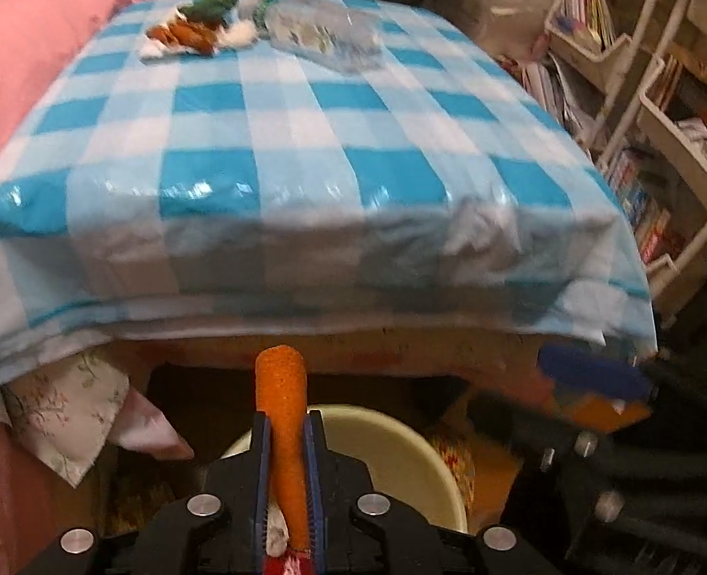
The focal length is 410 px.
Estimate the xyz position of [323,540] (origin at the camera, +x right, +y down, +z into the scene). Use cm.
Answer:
(-0.4, 4.8, 6.8)

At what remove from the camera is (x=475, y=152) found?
0.281m

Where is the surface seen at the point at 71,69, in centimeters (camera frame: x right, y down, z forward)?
(-26.4, -22.7, 29.3)

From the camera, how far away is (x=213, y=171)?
214 mm

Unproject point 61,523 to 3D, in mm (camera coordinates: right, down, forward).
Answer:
(-240, 200, 240)

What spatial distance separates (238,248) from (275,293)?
0.045 meters

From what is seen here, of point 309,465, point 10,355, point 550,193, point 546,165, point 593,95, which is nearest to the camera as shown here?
point 309,465

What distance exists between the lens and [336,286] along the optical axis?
26.1cm

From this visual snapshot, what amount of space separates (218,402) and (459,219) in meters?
0.403

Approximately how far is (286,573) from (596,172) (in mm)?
541

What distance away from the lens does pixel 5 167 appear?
0.193m

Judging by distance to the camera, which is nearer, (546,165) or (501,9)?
(546,165)

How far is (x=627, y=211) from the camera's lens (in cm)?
78.7

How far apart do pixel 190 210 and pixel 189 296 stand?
6.3 cm

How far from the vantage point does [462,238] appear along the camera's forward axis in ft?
0.820

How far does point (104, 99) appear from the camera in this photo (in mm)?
259

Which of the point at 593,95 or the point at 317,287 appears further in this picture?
the point at 593,95

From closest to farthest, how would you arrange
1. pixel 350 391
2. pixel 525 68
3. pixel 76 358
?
pixel 76 358 → pixel 350 391 → pixel 525 68

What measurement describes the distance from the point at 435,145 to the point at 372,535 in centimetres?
25.8

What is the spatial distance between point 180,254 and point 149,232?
2.2 centimetres

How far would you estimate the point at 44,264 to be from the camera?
7.72 inches

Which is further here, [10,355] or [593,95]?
[593,95]

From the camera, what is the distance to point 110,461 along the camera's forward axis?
409mm
